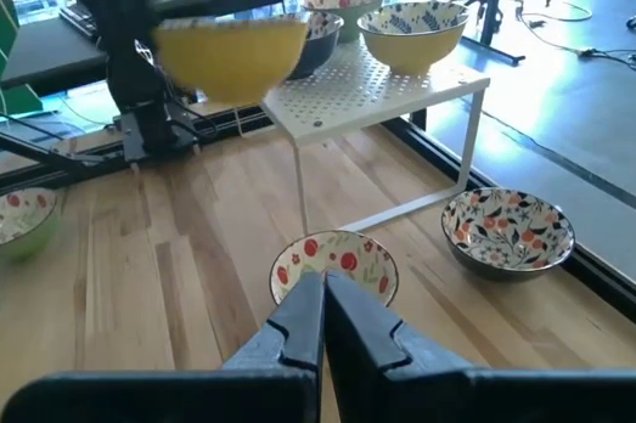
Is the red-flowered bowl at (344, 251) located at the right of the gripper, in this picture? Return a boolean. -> true
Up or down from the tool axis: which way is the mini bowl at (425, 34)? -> Go up.
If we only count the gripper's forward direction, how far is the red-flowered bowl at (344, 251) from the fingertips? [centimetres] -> Roughly 28.2 centimetres ahead of the tips.
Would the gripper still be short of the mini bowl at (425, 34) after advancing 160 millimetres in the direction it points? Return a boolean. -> true
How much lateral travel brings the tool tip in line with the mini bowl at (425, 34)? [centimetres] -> Best guess: 12.6 centimetres to the right.
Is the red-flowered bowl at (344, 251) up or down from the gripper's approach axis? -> It's down.
